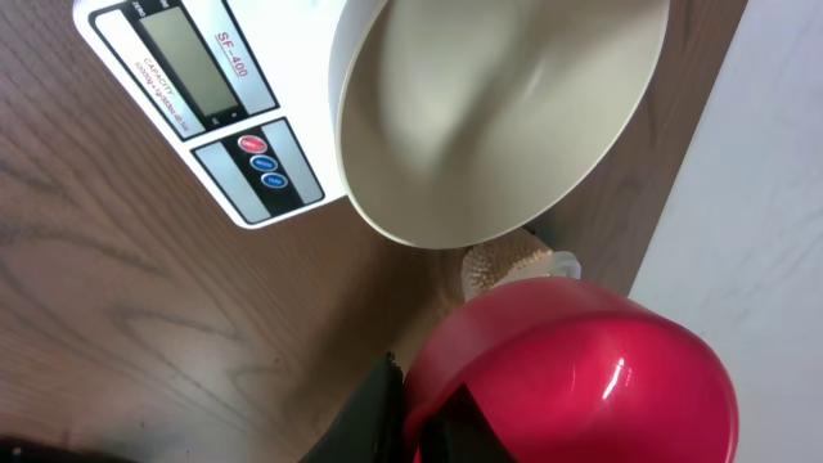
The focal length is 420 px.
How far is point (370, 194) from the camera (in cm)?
20.1
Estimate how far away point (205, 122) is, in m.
0.22
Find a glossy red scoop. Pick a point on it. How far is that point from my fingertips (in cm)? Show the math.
Where the fingertips would meet: pixel (411, 380), depth ≈ 9.5 cm
Glossy red scoop: pixel (598, 385), depth ≈ 10.9 cm
Forward = object depth − fingertip depth = 10.9 − 9.5 = 1.4 cm
Right of the fingertips ≈ 4.9 cm
Down from the fingertips ≈ 0.6 cm
Total distance = √(forward² + right² + down²) = √(1.4² + 4.9² + 0.6²) = 5.1 cm
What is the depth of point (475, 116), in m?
0.27
